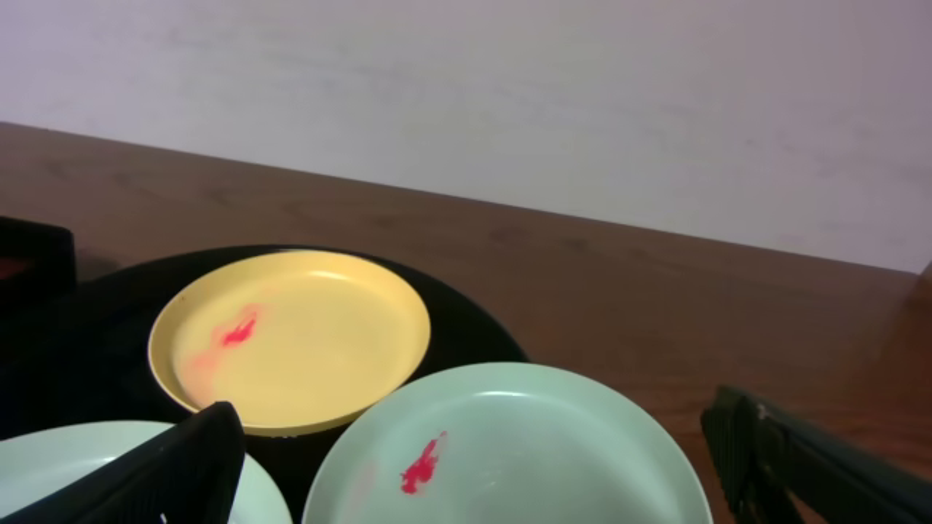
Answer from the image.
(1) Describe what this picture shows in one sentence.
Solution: Dark gripper fingers reach in from the bottom edge toward a yellow plate and two pale green plates, two of them marked with red smears, on a dark wooden surface with a round black item.
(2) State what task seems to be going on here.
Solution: Handling stained plates
(3) Tell me if the mint plate at (508,451) is further right than the fingers.
Solution: Yes
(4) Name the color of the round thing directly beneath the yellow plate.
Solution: Black
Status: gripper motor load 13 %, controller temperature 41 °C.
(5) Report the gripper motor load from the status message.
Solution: The gripper motor load is 13 %.
